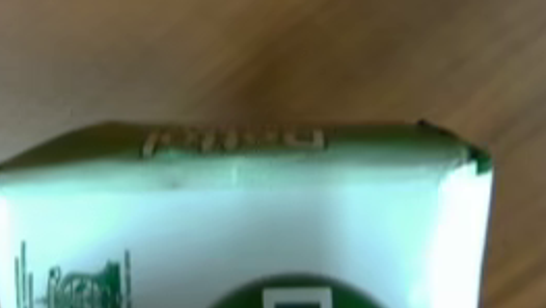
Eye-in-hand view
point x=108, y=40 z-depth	116 millimetres.
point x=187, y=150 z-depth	68 millimetres.
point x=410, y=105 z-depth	115 millimetres.
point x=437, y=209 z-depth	66 millimetres.
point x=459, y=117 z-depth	115 millimetres.
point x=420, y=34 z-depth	112 millimetres.
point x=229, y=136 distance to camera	74 millimetres.
